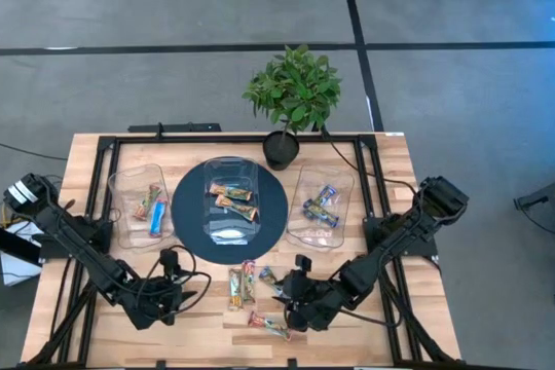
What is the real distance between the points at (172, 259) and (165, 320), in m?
0.150
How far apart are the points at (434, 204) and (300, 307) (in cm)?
38.8
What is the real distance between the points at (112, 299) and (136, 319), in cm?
7.8
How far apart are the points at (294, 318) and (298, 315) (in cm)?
1.3
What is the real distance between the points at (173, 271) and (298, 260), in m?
0.323
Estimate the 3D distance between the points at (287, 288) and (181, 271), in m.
0.267
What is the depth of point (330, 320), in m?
0.679
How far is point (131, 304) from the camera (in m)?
0.679
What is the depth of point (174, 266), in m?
0.812
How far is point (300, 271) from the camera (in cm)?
84.7
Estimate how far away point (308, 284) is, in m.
0.790
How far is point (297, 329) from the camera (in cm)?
77.9
